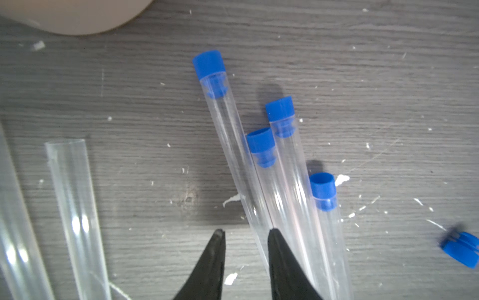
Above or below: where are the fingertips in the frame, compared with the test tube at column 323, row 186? below
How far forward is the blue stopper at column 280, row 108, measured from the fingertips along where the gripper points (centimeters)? about 2.6 cm
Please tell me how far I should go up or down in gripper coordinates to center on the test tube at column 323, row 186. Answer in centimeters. 2.1 cm up
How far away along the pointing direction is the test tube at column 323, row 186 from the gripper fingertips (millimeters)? about 18 mm
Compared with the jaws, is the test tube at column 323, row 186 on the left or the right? right
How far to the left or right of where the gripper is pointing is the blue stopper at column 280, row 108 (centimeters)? 2.0 cm right
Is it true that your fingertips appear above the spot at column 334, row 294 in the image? yes
